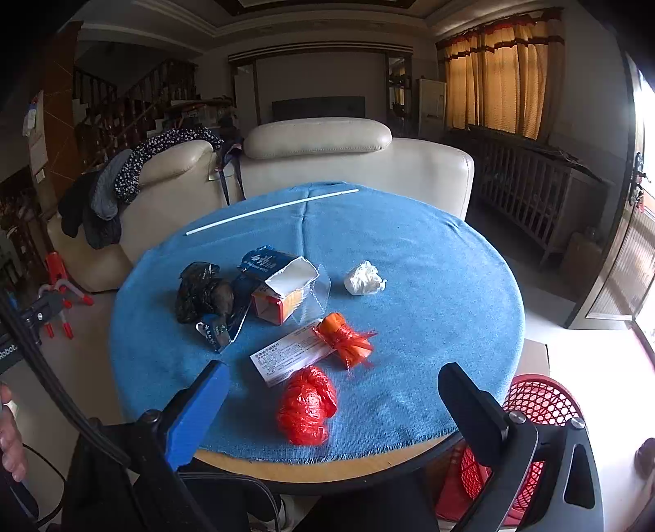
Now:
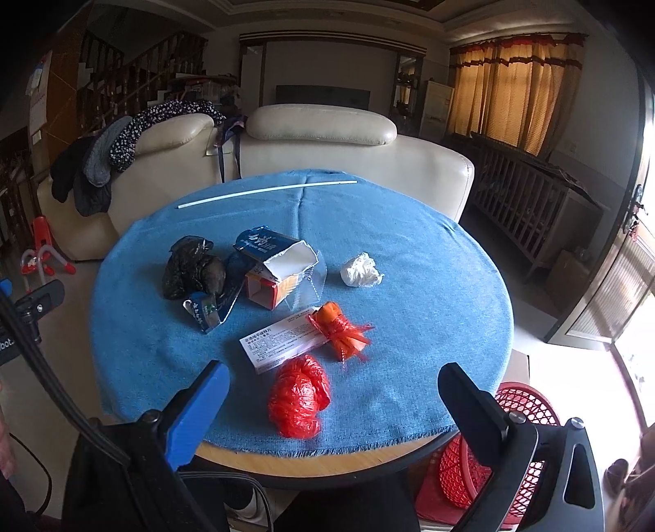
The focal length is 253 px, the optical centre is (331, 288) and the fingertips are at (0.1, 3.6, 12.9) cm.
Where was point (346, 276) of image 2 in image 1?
[350, 285]
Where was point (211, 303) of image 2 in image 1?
[222, 324]
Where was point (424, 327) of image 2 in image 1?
[431, 328]
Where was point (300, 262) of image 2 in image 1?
[301, 277]
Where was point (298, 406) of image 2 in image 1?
[304, 414]
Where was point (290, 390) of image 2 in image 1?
[295, 400]
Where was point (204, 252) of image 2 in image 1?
[211, 276]
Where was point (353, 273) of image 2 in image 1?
[356, 282]
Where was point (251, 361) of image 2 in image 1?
[262, 375]
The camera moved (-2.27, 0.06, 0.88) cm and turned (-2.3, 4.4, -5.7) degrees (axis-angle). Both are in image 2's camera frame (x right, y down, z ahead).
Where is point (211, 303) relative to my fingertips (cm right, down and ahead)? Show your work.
Same point in image 1: (222, 324)
Lens distortion: small
Corrected for the turn = (222, 324) rotated by (2.3, -4.4, 5.7) degrees = (196, 303)
Disparity in x = 196 - 211 = -15 px
Pixels from centre = 196 - 331 = -135 px
Depth = (focal length * move right - pixels from centre * move ahead) / disparity = (253 * (-2.27) - (-135) * 0.88) / (-15) = (-574.31 - (-118.8)) / (-15) = -455.51 / (-15) = 30.4 cm
Right of the camera ~ -15.8 cm
Down from the camera ~ 2.1 cm
From the fingertips = (right, down, depth) - fingertips = (-15.8, 2.1, 30.4) - (0.1, 3.6, 12.9) = (-15.9, -1.5, 17.5) cm
Between the fingers? no
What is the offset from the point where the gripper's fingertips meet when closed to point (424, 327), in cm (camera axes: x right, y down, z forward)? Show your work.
Same point in image 1: (431, 328)
Lens distortion: small
Corrected for the turn = (431, 328) rotated by (2.3, -4.4, 5.7) degrees = (405, 325)
Disparity in x = 405 - 424 = -19 px
Pixels from centre = 405 - 331 = 74 px
Depth = (focal length * move right - pixels from centre * move ahead) / disparity = (253 * (-2.27) - 74 * 0.88) / (-19) = (-574.31 - 65.12) / (-19) = -639.43 / (-19) = 33.7 cm
Right of the camera ~ 13.0 cm
Down from the camera ~ 5.6 cm
From the fingertips = (right, down, depth) - fingertips = (13.0, 5.6, 33.7) - (0.1, 3.6, 12.9) = (12.9, 2.0, 20.8) cm
Between the fingers? no
